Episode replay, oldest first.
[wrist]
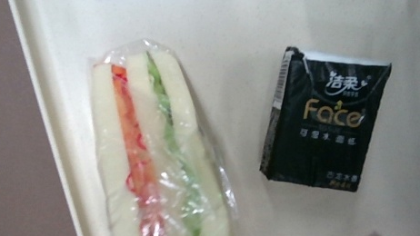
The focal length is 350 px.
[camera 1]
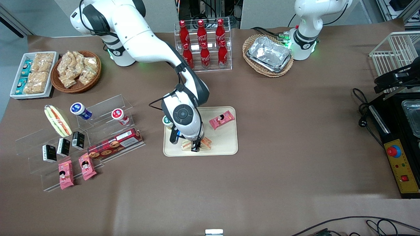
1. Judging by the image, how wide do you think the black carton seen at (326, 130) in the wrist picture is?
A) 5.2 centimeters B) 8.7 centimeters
A)
